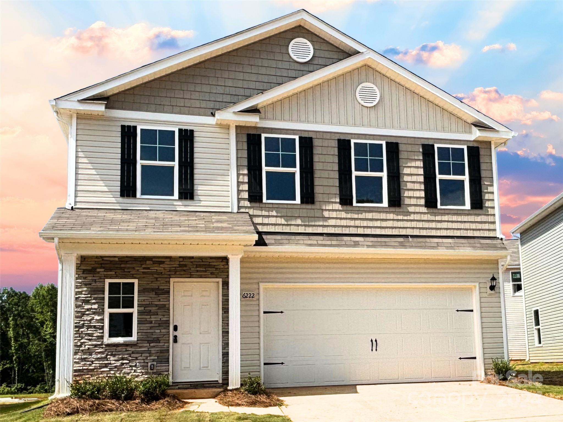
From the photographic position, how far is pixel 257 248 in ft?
40.4

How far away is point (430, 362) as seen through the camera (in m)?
13.4

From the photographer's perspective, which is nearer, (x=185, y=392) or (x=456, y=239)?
(x=185, y=392)

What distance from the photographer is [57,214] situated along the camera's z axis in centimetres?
1145

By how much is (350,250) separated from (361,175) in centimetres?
184

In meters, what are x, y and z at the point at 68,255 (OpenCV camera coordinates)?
(-3.91, 0.83, 10.86)

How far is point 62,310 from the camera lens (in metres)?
10.8

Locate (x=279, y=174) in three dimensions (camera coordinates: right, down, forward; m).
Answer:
(-0.05, -0.81, 13.11)

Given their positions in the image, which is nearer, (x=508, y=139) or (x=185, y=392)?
(x=185, y=392)

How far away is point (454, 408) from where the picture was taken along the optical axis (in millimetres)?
10195

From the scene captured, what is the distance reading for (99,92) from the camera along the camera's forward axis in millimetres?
12344

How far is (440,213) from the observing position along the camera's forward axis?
546 inches

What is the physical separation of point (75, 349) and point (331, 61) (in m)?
8.63

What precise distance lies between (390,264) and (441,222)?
5.38 feet

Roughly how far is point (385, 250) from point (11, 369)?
3384 cm

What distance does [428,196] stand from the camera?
1381 centimetres

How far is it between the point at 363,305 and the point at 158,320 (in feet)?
14.8

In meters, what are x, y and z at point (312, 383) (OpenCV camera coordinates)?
(0.67, 3.69, 12.66)

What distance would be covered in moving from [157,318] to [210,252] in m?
1.82

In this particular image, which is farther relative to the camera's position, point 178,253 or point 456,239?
point 456,239

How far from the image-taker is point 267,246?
1241cm
